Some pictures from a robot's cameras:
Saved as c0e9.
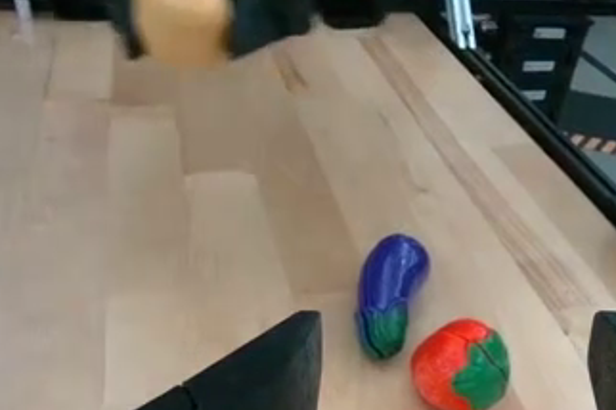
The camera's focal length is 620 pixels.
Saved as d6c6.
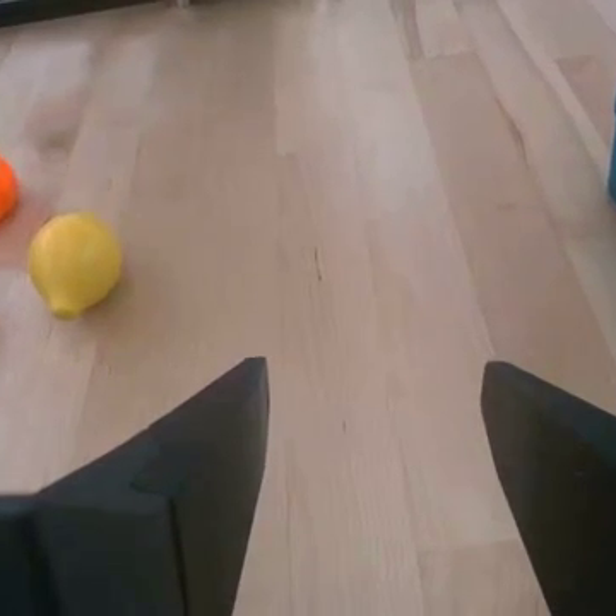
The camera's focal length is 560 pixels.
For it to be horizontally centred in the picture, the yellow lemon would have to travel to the right.
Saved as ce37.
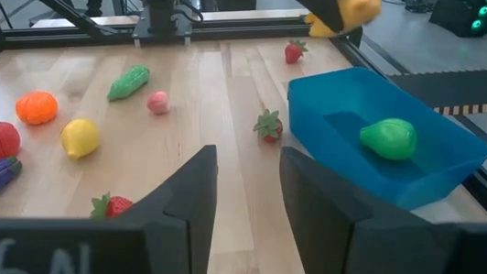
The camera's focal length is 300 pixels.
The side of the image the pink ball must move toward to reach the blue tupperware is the right.
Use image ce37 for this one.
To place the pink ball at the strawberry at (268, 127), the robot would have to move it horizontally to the right in the image.
